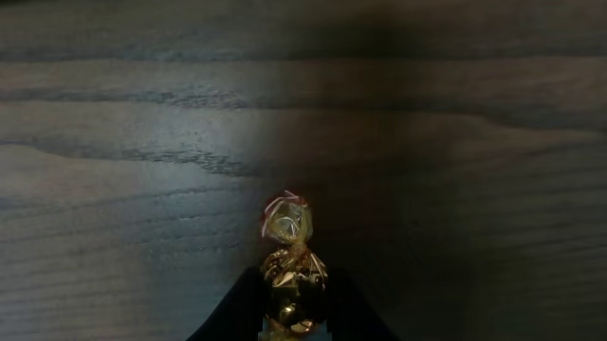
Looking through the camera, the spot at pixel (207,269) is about 101 mm away.
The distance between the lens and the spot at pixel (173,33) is 91 mm.
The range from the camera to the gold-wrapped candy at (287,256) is 91 mm.
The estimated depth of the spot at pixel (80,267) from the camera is 102 mm.
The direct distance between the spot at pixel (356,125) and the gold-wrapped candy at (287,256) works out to 44 mm.
